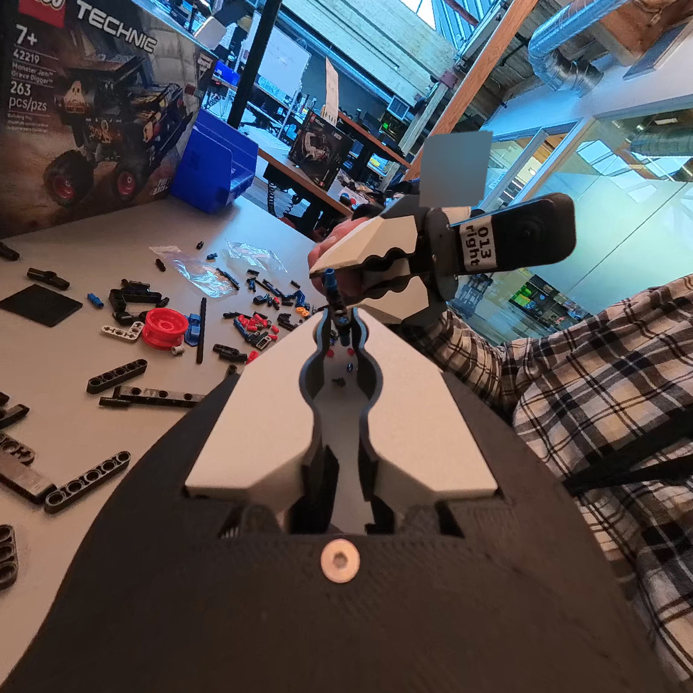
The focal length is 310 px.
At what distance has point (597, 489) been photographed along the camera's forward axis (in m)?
0.263

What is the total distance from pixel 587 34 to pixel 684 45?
1305 mm

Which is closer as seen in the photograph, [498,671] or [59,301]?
[498,671]

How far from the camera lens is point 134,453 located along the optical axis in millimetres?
184

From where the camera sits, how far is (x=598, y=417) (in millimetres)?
293

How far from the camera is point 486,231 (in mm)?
240

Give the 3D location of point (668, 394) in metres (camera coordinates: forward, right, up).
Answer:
(0.264, 0.268, -0.040)

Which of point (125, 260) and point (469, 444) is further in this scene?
point (125, 260)

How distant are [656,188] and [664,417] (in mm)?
4183

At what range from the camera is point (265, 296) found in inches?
15.27

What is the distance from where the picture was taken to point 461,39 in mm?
4926

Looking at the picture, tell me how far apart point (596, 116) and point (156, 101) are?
4.654 m

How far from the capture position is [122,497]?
0.201ft

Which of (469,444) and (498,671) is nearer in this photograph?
(498,671)

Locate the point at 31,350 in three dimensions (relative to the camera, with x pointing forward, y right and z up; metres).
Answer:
(0.195, -0.200, -0.002)

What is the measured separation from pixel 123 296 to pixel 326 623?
0.972ft

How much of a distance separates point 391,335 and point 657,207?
4.108 m

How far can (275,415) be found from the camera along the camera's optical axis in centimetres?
8.0

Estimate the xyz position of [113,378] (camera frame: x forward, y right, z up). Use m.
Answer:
(0.202, -0.153, -0.021)

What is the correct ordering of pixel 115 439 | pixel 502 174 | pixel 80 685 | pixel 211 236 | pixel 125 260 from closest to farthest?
1. pixel 80 685
2. pixel 115 439
3. pixel 125 260
4. pixel 211 236
5. pixel 502 174

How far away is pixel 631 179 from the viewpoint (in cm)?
319.6

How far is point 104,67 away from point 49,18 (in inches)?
2.15

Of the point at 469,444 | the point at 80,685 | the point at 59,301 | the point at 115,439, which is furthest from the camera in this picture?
the point at 59,301
